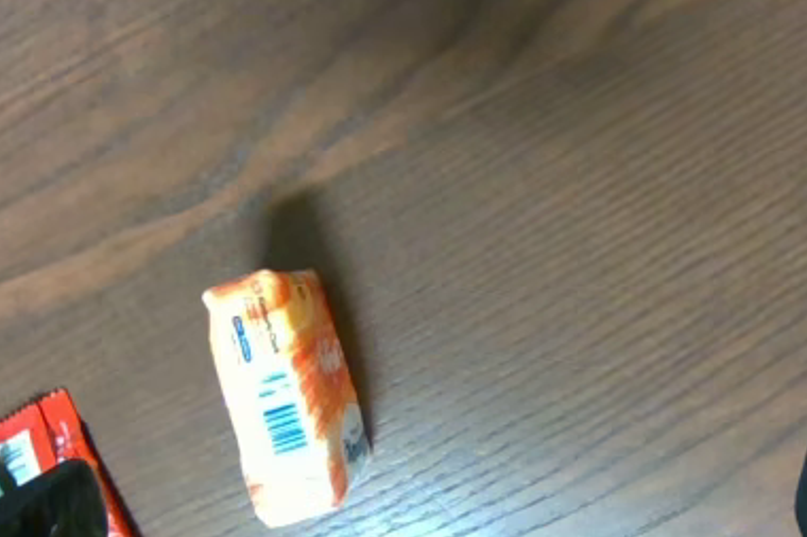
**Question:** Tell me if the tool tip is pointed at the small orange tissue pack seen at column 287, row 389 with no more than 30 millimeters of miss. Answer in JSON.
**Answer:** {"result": false}

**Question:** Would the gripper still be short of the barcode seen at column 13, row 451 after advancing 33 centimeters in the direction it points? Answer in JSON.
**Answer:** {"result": false}

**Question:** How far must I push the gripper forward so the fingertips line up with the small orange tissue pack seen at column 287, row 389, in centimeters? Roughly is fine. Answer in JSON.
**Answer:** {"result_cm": 10}

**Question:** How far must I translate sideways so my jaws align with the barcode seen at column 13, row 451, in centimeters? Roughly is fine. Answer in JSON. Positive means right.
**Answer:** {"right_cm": -16}

